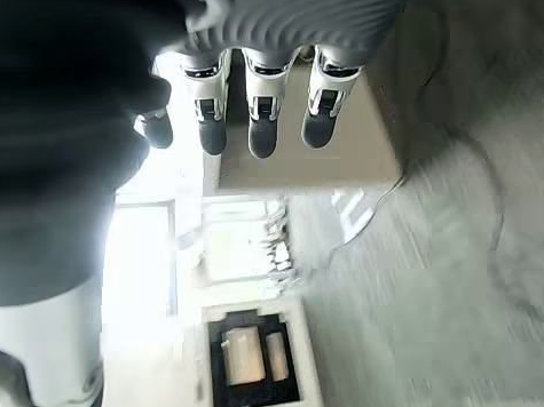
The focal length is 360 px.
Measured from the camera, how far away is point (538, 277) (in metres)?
0.831

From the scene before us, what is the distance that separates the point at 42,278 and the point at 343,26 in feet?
0.278

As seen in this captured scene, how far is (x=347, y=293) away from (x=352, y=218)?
0.359 metres

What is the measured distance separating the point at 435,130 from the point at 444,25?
0.292m

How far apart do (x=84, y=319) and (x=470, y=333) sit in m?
1.148

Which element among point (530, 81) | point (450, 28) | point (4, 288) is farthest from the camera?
point (450, 28)

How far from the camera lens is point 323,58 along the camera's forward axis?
0.425ft

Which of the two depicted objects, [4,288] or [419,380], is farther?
[419,380]

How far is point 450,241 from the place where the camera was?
1079 mm

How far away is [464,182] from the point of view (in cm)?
102.0

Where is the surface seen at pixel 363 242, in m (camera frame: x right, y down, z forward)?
(0.383, 0.167, 1.565)

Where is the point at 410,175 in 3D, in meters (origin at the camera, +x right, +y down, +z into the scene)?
(0.455, -0.092, 1.246)

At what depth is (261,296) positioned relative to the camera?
2.377m

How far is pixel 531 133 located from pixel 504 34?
0.801 ft

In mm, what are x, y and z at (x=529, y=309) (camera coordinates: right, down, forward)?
(558, 231, 856)

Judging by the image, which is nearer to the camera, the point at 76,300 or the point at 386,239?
the point at 76,300

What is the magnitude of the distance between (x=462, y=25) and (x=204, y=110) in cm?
108.1

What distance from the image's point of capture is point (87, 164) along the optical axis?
0.058 meters

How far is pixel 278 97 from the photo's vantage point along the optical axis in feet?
0.513

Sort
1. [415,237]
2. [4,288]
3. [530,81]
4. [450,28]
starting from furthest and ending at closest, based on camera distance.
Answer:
[415,237]
[450,28]
[530,81]
[4,288]

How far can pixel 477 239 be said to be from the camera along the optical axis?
988 mm

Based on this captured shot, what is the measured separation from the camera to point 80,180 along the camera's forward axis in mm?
57

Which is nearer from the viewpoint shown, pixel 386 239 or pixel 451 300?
pixel 451 300
